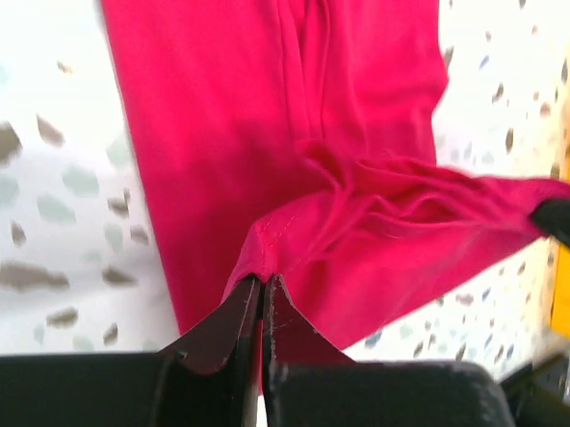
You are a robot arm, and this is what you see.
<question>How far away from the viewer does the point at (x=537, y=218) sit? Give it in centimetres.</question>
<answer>approximately 18.9 cm</answer>
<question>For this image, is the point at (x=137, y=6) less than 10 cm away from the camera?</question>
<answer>no</answer>
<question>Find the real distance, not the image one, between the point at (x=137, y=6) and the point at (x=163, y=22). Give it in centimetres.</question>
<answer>approximately 1.3 cm</answer>
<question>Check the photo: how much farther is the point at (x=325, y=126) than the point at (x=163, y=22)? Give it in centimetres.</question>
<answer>approximately 5.3 cm</answer>
